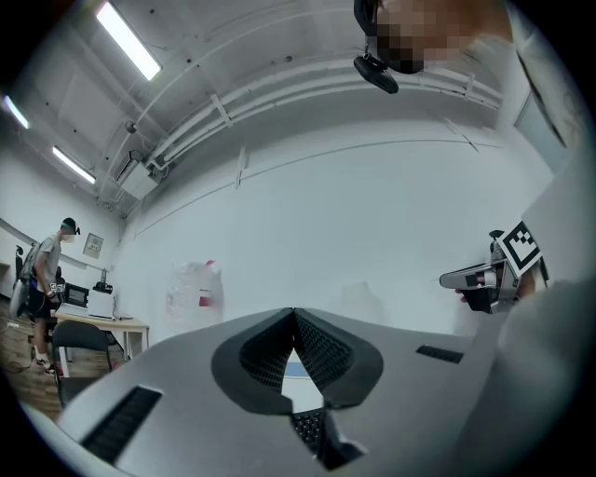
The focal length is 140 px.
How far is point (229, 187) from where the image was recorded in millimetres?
1256

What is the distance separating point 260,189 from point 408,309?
1.27 meters

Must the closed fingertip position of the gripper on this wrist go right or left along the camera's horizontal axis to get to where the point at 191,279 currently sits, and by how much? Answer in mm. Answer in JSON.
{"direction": "left", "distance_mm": 629}

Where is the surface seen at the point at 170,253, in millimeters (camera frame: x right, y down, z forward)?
(-1338, 167, 1194)

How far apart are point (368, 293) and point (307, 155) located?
1.14m

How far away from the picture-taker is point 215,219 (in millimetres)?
1142

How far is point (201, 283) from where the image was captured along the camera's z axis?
0.74 meters

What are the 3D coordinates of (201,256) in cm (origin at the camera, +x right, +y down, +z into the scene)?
(-78.8, 15.3, 102.8)

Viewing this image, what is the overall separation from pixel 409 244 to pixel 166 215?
8.579 feet

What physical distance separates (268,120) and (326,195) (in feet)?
5.58

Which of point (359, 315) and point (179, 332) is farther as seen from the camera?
point (179, 332)

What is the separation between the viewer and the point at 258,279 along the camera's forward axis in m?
0.82

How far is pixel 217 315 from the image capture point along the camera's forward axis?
2.591ft

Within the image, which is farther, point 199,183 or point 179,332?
point 199,183

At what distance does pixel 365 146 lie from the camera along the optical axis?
1.00m

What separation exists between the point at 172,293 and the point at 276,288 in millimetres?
600

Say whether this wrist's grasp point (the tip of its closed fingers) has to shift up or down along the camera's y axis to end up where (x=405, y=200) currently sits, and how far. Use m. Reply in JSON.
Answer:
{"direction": "up", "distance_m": 0.290}

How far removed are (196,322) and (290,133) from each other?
1932mm

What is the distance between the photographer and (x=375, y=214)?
0.77 m

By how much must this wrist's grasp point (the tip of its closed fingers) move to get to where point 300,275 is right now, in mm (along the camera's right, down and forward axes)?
(10, 152, 650)

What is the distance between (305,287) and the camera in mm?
726

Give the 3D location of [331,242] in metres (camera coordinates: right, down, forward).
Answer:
(0.193, 0.026, 0.783)

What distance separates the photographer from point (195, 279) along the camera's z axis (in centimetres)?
71.5

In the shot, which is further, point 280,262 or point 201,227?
point 201,227

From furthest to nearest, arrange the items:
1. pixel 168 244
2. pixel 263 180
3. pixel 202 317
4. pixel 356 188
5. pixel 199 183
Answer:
pixel 199 183 > pixel 168 244 > pixel 263 180 > pixel 356 188 > pixel 202 317

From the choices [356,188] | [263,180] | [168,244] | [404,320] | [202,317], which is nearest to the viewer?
[404,320]

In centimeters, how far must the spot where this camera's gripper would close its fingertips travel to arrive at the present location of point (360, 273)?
66.2
